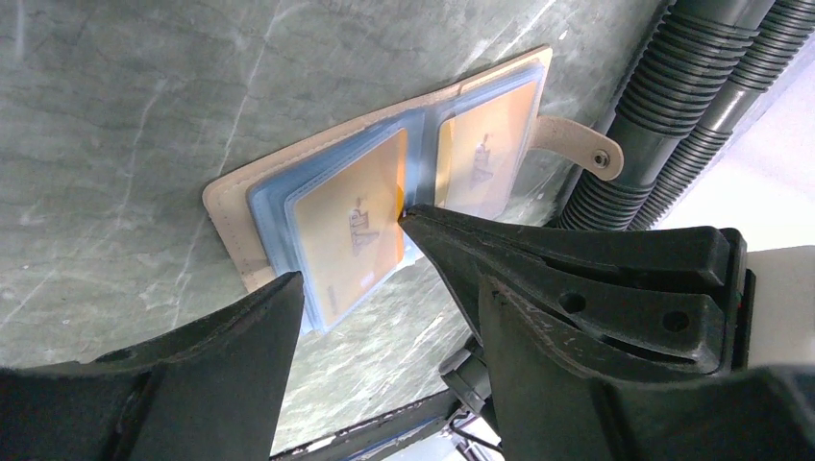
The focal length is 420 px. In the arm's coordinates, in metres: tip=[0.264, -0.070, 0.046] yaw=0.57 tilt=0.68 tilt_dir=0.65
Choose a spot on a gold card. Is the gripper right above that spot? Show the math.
Gold card: at (346, 213)
Going straight down, the gripper lands at: (339, 228)
Error right in the image ≈ 0.004 m
Error up in the image ≈ 0.005 m
Image right, in the arm's axes = (cos(yaw), sin(yaw)) = (cos(0.57), sin(0.57)) = (0.842, 0.540)
Image up, in the arm's axes = (-sin(yaw), cos(yaw)) = (-0.540, 0.842)
Move = error right × image right + error up × image up = 0.004 × (0.842, 0.540) + 0.005 × (-0.540, 0.842) = (0.001, 0.006) m
New position = tip + move = (0.264, -0.070) + (0.001, 0.006) = (0.265, -0.064) m
Length of the move = √(0.001² + 0.006²) = 0.006 m
Lined up (within 0.02 m)? 0.006 < 0.02, so yes
